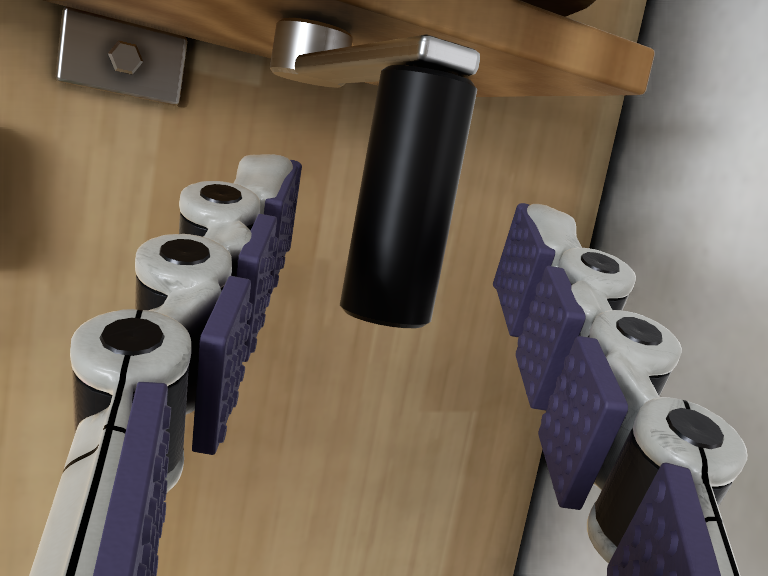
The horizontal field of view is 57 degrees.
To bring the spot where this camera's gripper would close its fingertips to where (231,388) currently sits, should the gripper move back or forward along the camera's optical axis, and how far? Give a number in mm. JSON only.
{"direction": "back", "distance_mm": 42}

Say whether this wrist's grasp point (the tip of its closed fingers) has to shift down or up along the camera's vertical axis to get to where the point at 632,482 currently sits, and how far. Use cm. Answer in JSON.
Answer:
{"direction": "down", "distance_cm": 3.3}

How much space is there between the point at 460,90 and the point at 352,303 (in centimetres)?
5.2

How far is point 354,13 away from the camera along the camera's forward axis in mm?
198

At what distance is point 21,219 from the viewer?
0.296 metres

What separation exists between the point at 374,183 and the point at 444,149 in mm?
17

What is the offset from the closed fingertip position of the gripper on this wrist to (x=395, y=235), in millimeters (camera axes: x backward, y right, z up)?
(-3, -1, 6)

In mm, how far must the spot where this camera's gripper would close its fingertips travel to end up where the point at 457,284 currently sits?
262

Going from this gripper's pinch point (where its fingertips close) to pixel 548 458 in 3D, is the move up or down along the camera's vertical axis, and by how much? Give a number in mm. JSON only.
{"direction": "down", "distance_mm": 34}

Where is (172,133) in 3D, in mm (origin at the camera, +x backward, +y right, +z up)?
(-317, -95, 69)

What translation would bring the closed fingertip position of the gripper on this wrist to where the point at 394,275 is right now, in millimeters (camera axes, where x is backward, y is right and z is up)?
(-4, -2, -3)

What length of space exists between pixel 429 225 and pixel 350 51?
0.054 metres

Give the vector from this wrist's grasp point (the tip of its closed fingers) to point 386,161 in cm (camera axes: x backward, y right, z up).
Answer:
(-0.2, -0.3, 2.2)

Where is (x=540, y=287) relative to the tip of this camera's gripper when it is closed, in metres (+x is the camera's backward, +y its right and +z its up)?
(0.014, 0.026, -0.005)

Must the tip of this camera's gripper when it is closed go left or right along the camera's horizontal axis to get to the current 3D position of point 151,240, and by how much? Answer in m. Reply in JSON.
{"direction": "left", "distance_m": 0.041}

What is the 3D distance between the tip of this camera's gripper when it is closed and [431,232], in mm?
11

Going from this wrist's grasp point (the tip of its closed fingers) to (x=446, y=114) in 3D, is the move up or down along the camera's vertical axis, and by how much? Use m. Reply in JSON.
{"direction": "up", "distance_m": 0.031}

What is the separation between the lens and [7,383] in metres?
0.309

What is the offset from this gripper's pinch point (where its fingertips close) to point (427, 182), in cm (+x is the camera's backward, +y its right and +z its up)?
(-0.2, 0.6, 1.7)

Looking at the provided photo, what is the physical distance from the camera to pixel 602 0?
41.0 centimetres
